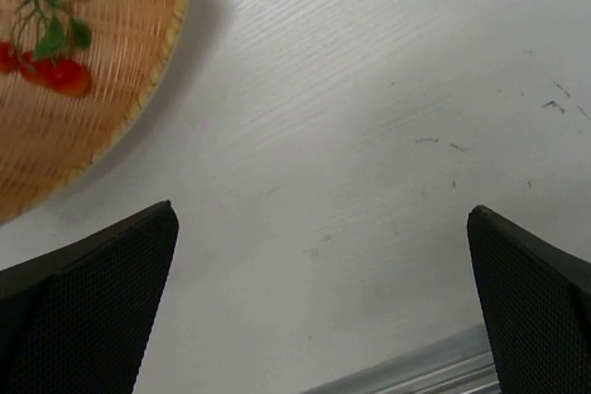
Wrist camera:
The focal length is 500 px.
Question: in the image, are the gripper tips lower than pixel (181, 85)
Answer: yes

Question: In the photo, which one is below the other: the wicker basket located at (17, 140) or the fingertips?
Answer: the fingertips

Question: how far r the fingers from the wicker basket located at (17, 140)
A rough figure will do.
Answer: 311 mm

